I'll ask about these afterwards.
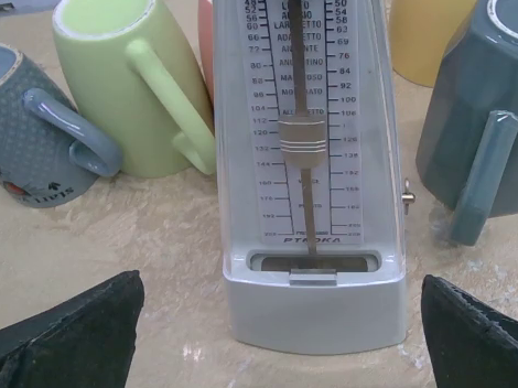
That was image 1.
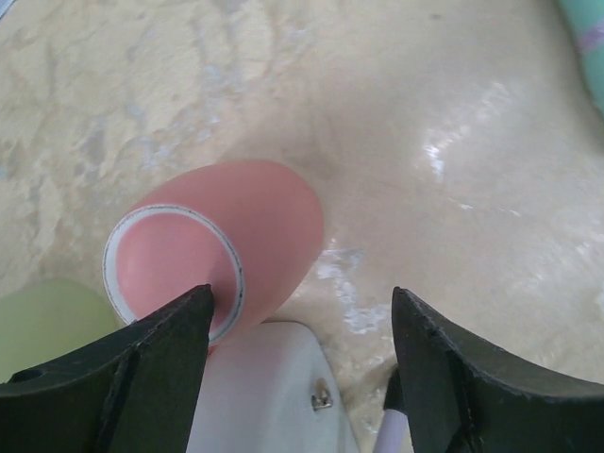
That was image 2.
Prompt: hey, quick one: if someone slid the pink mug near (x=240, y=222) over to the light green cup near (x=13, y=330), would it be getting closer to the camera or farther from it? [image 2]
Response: farther

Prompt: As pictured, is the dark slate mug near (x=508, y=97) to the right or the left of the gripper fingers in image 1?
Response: right

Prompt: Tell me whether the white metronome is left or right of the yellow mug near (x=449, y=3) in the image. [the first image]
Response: left

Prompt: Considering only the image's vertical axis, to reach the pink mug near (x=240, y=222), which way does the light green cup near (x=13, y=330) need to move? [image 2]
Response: up

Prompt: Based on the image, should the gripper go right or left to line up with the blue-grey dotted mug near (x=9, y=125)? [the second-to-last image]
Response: left

